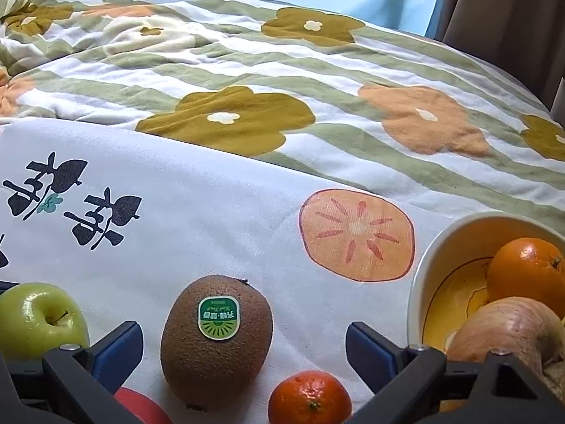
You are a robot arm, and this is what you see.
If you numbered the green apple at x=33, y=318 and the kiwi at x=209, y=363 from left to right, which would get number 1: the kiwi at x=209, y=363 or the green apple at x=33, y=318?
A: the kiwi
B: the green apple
B
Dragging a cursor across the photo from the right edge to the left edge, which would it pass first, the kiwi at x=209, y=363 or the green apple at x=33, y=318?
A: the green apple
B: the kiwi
B
